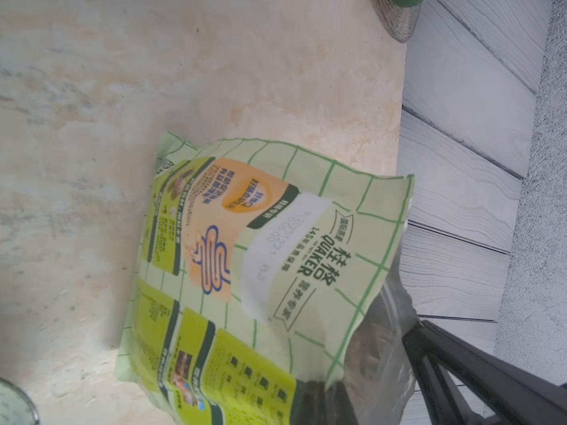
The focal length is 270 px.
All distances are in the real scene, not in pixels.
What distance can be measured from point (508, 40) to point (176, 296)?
0.603 metres

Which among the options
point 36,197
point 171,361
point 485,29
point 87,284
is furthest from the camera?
point 485,29

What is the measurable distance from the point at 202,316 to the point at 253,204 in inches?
2.46

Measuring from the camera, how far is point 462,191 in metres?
0.494

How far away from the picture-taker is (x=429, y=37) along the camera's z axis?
19.45 inches

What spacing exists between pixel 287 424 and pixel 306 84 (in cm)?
35.7

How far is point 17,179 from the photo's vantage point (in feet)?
0.705

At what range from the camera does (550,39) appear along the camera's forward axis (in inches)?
15.91

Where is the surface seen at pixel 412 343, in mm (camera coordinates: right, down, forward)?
(66, 63, 126)

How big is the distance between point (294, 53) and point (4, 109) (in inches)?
10.64

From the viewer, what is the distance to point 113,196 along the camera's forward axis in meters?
0.249

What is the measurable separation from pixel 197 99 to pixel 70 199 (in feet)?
0.441

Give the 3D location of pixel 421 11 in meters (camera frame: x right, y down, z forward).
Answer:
(0.257, -0.346, 0.497)

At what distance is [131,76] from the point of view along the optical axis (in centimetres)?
24.9

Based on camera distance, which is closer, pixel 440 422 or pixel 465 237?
pixel 440 422

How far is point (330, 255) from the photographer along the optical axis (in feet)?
0.352

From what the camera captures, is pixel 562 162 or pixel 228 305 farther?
pixel 562 162

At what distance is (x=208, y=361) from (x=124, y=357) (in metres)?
0.170

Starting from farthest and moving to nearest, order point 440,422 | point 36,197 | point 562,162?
point 562,162 → point 36,197 → point 440,422

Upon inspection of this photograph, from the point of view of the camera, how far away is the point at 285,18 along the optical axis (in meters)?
0.334

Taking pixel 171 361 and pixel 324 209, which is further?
pixel 171 361

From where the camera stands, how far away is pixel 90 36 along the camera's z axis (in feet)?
0.761

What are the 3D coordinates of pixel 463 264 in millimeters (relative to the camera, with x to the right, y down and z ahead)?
(375, 101, 508)
